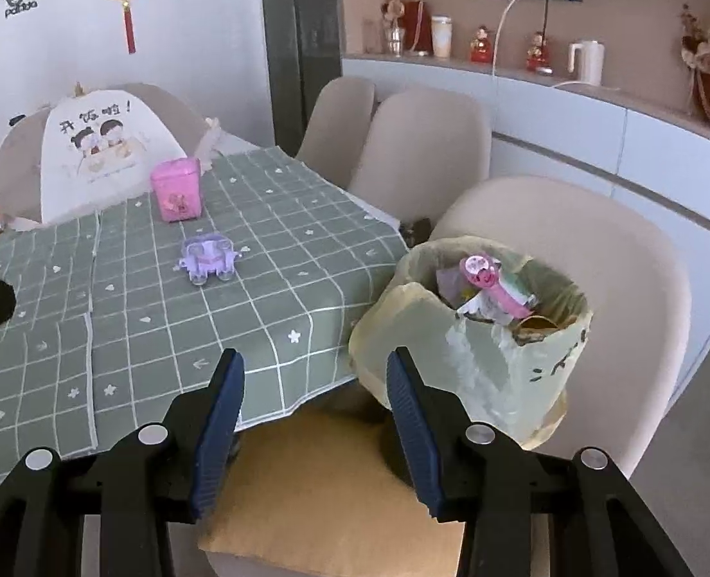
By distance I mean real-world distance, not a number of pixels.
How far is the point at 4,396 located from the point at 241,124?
2358 mm

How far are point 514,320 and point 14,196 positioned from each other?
1.079 meters

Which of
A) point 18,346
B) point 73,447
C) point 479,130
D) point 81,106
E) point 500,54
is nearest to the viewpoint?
point 73,447

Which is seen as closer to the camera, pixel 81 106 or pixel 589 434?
pixel 589 434

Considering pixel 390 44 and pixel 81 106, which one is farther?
pixel 390 44

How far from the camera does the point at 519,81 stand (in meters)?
0.950

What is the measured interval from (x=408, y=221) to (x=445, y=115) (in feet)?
1.177

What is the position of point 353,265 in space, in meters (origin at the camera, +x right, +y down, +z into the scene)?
(-0.002, -0.029, 0.504)

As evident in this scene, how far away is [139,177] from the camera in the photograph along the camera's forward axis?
0.733 meters

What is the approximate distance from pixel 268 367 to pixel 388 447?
23.8 cm

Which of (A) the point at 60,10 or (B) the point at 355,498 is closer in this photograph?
(B) the point at 355,498

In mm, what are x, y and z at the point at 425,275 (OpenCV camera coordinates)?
(83, -14, 462)

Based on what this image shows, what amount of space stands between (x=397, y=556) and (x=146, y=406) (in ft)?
1.132

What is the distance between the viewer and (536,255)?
1.555ft

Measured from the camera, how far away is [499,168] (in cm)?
114.2

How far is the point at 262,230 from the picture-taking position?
58.4cm

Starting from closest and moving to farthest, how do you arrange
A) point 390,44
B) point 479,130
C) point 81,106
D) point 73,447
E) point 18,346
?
1. point 73,447
2. point 18,346
3. point 81,106
4. point 479,130
5. point 390,44

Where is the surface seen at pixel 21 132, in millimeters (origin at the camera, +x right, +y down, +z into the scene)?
(-848, -389, 691)

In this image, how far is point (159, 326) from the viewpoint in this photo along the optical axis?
1.331ft

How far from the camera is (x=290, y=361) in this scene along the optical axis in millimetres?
403

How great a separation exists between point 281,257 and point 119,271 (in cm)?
23.6

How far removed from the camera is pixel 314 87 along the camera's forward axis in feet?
6.039

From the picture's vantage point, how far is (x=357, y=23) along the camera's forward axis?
1.487 meters
